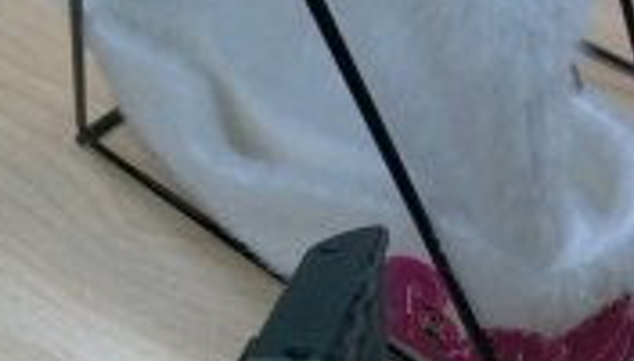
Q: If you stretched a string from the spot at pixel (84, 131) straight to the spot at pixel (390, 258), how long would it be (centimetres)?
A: 15.0
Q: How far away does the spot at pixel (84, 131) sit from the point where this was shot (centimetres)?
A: 30.0
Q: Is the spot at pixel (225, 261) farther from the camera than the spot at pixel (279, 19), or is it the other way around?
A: spot at pixel (225, 261)
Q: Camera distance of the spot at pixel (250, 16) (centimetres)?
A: 19.4
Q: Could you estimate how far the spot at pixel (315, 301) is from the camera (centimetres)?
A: 8.5
